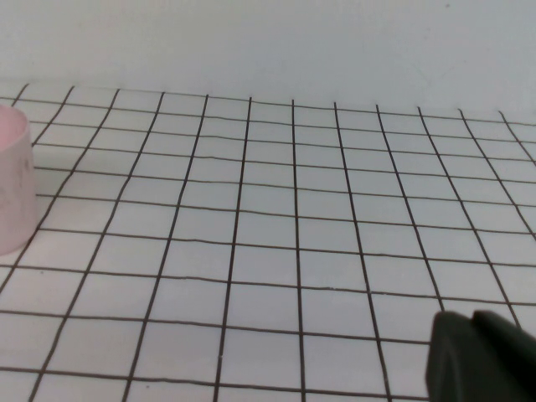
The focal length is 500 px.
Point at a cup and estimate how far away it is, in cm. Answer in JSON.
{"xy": [18, 180], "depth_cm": 33.6}
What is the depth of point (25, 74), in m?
0.569
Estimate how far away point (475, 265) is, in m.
0.400
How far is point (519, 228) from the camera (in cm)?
44.3
